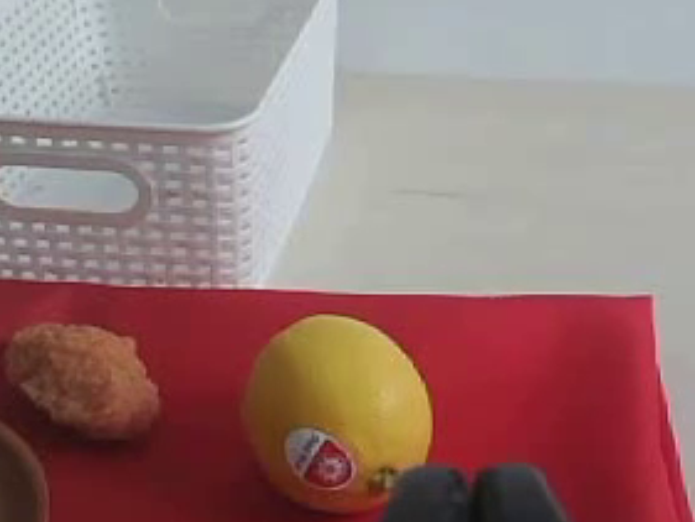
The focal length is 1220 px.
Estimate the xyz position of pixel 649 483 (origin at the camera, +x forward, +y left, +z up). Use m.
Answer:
(0.378, -0.094, -0.070)

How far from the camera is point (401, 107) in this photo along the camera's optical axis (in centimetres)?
66.1

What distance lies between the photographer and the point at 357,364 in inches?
14.76

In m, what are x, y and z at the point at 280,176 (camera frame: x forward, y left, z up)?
(0.515, 0.028, 0.035)

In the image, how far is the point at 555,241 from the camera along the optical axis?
0.538 m

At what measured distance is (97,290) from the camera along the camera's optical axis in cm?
48.8

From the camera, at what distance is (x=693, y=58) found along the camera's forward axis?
0.670m

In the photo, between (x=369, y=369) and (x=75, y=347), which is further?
(x=75, y=347)

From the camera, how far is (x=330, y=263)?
1.733 ft

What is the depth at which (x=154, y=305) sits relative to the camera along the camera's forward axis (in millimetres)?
478

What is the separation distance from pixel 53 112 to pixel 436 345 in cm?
26.4

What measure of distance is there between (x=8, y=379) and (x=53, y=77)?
0.217 m

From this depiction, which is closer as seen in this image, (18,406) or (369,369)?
(369,369)

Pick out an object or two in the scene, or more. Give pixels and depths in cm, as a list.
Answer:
- lemon (335, 414): 36.7 cm

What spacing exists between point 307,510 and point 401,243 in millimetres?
176

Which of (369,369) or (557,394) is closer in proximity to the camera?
(369,369)

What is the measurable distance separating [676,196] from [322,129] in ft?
0.583

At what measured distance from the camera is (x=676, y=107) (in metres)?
0.653
